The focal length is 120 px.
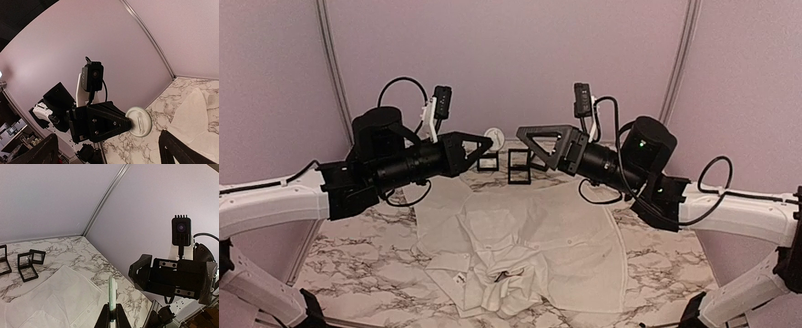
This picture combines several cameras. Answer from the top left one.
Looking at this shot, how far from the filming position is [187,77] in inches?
26.50

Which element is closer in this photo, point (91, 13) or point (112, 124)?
point (112, 124)

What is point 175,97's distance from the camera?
0.617 meters

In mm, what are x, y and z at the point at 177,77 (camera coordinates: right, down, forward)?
(492, -31, 757)

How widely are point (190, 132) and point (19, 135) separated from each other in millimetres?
1088

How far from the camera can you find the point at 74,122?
0.185 meters

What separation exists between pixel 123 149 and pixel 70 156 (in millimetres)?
452

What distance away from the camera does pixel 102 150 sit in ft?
2.082

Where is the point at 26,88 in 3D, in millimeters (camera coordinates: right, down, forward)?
(-527, 43, 635)

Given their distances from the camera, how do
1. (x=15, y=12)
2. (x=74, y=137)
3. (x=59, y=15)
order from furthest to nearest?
(x=15, y=12), (x=59, y=15), (x=74, y=137)

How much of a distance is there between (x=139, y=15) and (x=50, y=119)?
0.814m

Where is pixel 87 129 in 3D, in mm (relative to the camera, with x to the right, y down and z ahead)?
(-38, 85, 196)

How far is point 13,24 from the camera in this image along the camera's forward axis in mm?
2168

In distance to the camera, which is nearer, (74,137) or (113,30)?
(74,137)

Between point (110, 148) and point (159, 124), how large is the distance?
0.305 m

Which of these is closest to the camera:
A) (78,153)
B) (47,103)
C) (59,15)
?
(47,103)

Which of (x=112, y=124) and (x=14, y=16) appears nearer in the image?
(x=112, y=124)

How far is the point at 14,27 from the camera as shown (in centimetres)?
226.7

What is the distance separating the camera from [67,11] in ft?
2.132

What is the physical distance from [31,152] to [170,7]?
698mm

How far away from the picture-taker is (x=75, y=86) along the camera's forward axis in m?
0.706

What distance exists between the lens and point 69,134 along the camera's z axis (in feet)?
1.582

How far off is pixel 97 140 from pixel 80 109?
0.060m
